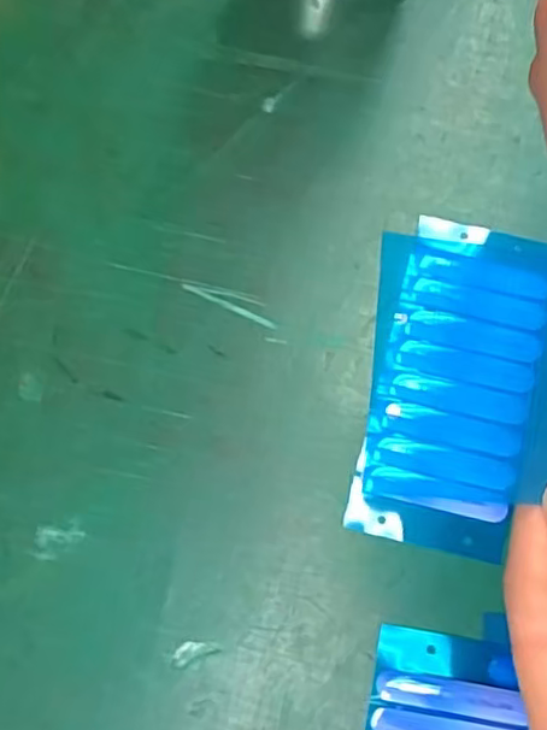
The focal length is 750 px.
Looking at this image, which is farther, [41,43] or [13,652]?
[41,43]

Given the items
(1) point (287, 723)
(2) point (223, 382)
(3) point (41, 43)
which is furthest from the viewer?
(3) point (41, 43)

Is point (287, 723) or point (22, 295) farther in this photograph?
point (22, 295)

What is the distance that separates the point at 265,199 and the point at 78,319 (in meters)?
0.083

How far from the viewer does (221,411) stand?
27.5cm

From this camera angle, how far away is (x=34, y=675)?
260 millimetres

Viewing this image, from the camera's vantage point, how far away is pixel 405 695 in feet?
0.770

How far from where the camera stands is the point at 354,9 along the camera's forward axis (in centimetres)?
31.2

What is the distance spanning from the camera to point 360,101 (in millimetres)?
300

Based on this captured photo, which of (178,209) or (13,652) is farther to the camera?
(178,209)

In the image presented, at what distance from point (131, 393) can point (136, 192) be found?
7.9 cm

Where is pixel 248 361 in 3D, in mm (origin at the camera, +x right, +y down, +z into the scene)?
(-8, 0, 279)

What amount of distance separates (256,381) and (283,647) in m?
0.094

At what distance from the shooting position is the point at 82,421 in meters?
0.280

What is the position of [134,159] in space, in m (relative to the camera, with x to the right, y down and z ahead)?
(-0.052, -0.078, 0.307)

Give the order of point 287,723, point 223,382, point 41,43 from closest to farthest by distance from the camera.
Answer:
point 287,723, point 223,382, point 41,43

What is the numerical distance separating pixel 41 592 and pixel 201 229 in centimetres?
14.2

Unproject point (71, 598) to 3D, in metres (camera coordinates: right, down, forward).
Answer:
(-0.068, 0.081, 0.265)

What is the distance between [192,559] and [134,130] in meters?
0.167

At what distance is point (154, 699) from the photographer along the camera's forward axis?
9.89 inches

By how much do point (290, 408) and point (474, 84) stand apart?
0.481 feet

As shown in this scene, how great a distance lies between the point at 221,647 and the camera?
0.830 feet

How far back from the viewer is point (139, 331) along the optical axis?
28.7 cm
